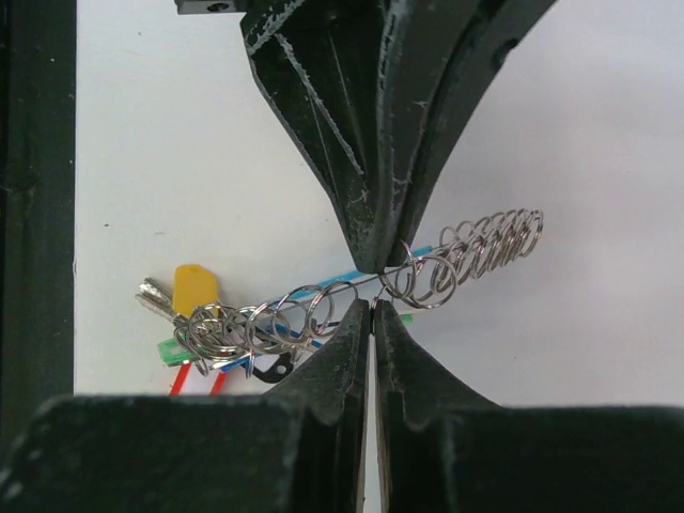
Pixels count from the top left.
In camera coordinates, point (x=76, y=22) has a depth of 26.6 cm.
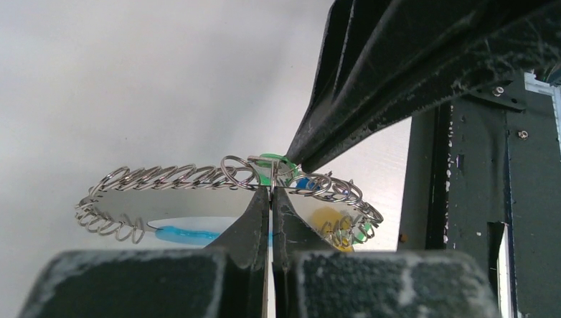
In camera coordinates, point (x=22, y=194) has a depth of 25.0 cm.
